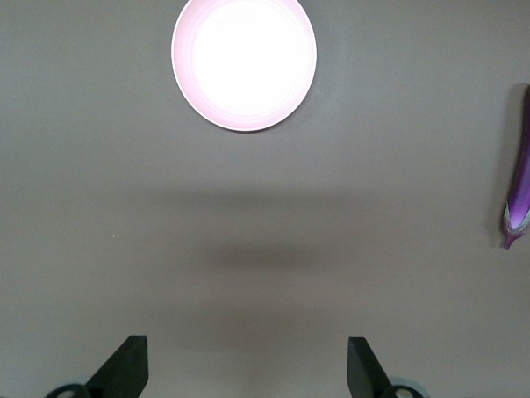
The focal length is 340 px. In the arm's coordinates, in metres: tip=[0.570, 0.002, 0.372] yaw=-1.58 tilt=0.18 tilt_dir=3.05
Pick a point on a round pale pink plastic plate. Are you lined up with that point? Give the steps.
Round pale pink plastic plate: at (244, 62)
Spot straight below the gripper: (267, 189)
Error right in the picture ~ -0.029 m
Error up in the picture ~ 0.182 m
Picture right, in the arm's axes = (cos(yaw), sin(yaw)) = (cos(-1.58), sin(-1.58)) = (-0.009, -1.000)
Picture up, in the arm's axes = (-sin(yaw), cos(yaw)) = (1.000, -0.009)
Move = error right * picture right + error up * picture up = -0.029 * (-0.009, -1.000) + 0.182 * (1.000, -0.009) = (0.182, 0.027) m
Target = tip + move = (0.570, 0.002) + (0.182, 0.027) = (0.752, 0.029) m
Length of the move = sqrt(0.182**2 + 0.027**2) = 0.184 m
Lined up (within 0.02 m)? 0.184 >= 0.02, so no
